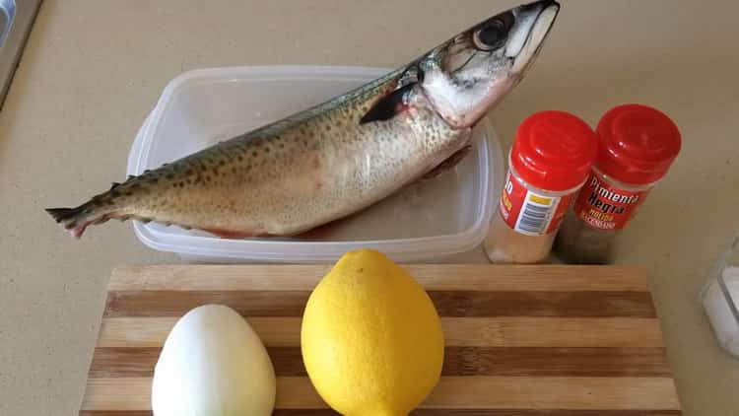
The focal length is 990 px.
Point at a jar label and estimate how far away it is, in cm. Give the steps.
Pixel: (531, 208)
Edge pixels: (501, 198), (561, 219)
Size in the image = sqrt((561 - 501)^2 + (219 - 198)^2) = 64 px
Real size: about 3.6 cm
Distance from the camera = focal length * real size / size in the image = 990 * 3.6 / 64 = 55.7 cm
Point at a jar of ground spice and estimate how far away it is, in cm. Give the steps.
Pixel: (618, 179)
Edge pixels: (572, 262), (657, 110)
Size in the image = sqrt((657 - 572)^2 + (262 - 110)^2) = 174 px
Real size: about 9.5 cm
Distance from the camera = focal length * real size / size in the image = 990 * 9.5 / 174 = 54.1 cm
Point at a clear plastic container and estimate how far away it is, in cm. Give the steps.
Pixel: (278, 98)
Edge pixels: (142, 127), (488, 219)
Size in the image = sqrt((488 - 142)^2 + (219 - 127)^2) = 358 px
Real size: about 23.4 cm
Distance from the camera = focal length * real size / size in the image = 990 * 23.4 / 358 = 64.7 cm
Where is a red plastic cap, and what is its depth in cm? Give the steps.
Pixel: (554, 151)
Edge pixels: (510, 155), (596, 146)
Size in the image = sqrt((596 - 510)^2 + (155 - 146)^2) = 86 px
Real size: about 4.6 cm
Distance from the camera = focal length * real size / size in the image = 990 * 4.6 / 86 = 53.0 cm
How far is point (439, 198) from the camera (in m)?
0.655
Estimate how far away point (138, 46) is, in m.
0.738
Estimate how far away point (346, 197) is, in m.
0.620
